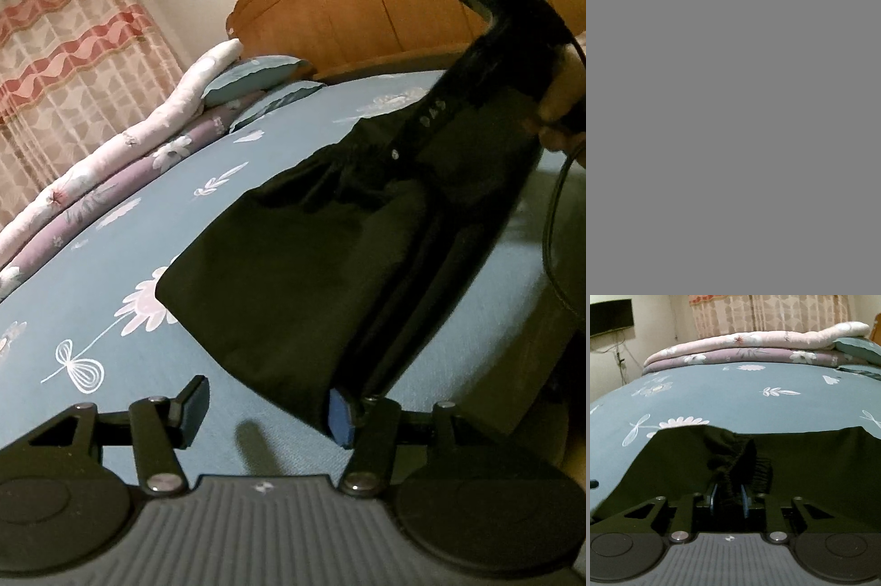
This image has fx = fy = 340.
**What distance separates point <151, 44> from the camera?**
1.811m

**How far is the headboard at <357, 31> from where the picture was taken?**
0.844m

**Need depth of the curtain at <19, 104> from the camera.**
1.495m

**Looking at this photo, what's the depth of point <281, 87>?**
1.123m

